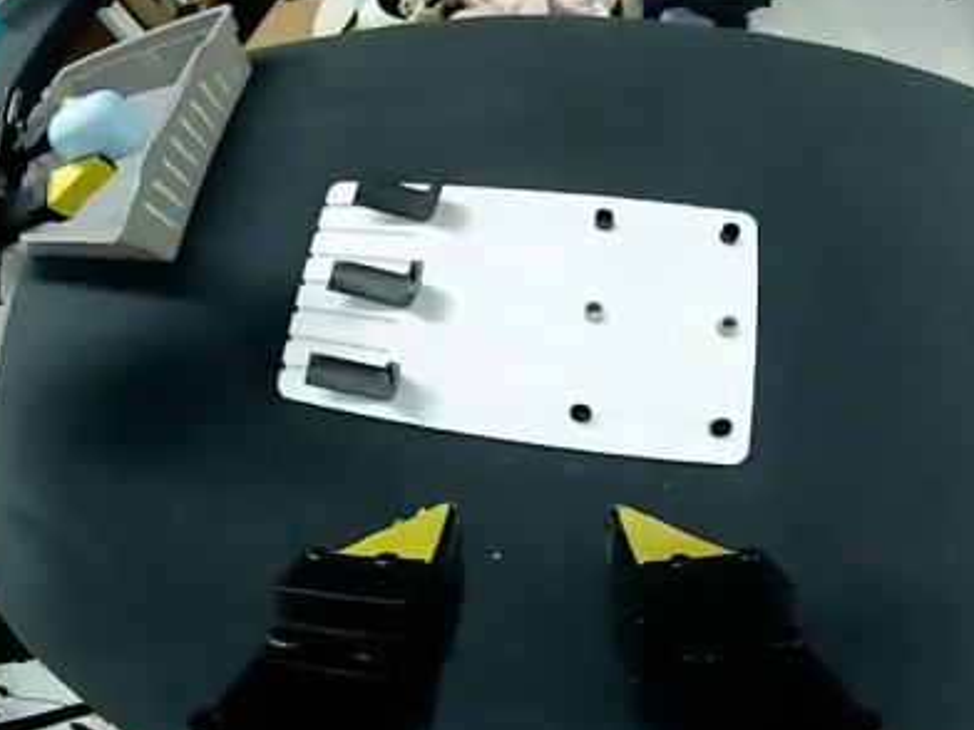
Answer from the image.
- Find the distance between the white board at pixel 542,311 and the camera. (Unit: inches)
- The camera is 12 inches from the white board at pixel 542,311.
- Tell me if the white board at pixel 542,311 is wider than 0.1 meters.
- yes
